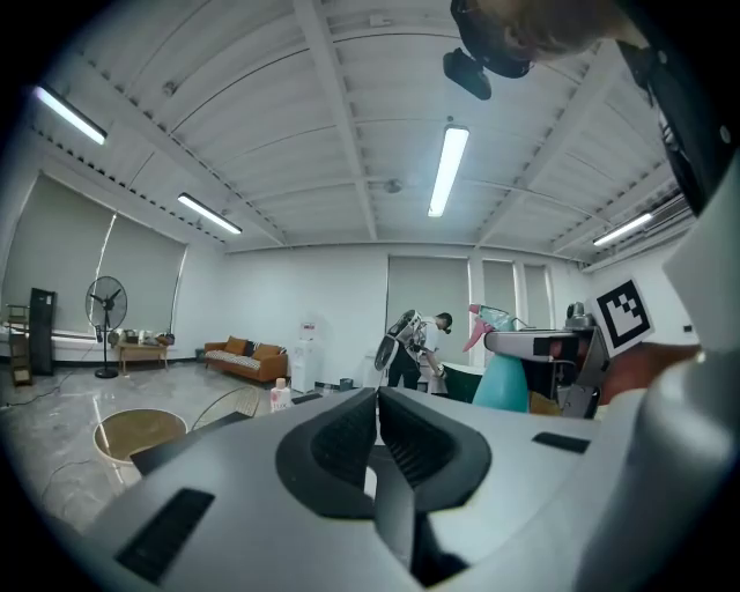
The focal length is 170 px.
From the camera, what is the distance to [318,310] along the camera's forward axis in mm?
3083

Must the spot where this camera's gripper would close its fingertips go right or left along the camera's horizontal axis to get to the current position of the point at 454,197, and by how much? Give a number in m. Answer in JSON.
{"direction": "right", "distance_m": 1.073}

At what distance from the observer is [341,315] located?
119.26 inches

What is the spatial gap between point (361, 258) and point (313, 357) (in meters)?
1.952

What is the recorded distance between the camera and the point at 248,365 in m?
2.430

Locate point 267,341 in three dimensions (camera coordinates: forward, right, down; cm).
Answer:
(309.7, -205.5, 88.0)

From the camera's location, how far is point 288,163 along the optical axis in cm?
154.7

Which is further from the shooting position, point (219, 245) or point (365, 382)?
point (219, 245)

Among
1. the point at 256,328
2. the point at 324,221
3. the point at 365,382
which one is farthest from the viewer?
the point at 256,328

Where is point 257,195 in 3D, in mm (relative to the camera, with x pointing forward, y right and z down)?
(1990, -1607, -1425)

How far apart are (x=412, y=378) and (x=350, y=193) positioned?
244.8 centimetres

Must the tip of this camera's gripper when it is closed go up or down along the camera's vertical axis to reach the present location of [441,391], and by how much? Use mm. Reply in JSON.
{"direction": "down", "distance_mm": 1466}

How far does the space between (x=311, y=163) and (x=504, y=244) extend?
3296mm

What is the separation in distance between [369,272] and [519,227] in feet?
9.014

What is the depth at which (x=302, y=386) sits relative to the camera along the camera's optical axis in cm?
255.2

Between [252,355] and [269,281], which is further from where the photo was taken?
[269,281]

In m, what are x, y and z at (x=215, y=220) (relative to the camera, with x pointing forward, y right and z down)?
(1.905, -2.261, -1.118)

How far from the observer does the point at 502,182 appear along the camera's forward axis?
60.62 inches

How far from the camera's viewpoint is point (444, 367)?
7.665ft

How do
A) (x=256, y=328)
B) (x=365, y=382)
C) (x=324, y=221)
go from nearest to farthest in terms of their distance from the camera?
(x=365, y=382) → (x=324, y=221) → (x=256, y=328)

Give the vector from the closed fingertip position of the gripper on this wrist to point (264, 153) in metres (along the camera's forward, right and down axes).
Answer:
(1.246, -1.145, -1.579)

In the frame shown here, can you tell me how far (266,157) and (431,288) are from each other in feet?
9.964

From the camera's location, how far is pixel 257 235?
316.0 centimetres

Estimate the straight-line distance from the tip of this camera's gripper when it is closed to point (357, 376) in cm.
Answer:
303.3

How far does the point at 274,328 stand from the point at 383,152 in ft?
10.937

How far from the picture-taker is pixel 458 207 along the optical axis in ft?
7.073
